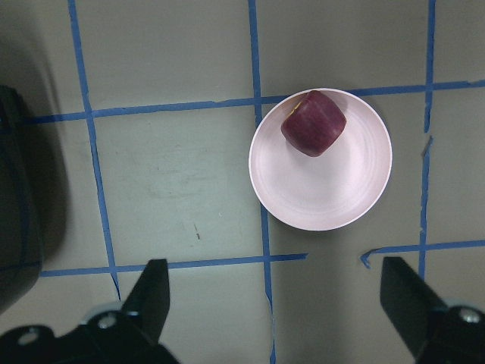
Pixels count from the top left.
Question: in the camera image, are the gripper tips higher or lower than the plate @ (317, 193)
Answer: Lower.

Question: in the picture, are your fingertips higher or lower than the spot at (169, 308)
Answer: Higher.

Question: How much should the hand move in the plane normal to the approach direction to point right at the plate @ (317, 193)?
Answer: Right 7.9 cm and down 5.3 cm.

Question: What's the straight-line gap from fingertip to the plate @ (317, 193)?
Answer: 36.5 cm.

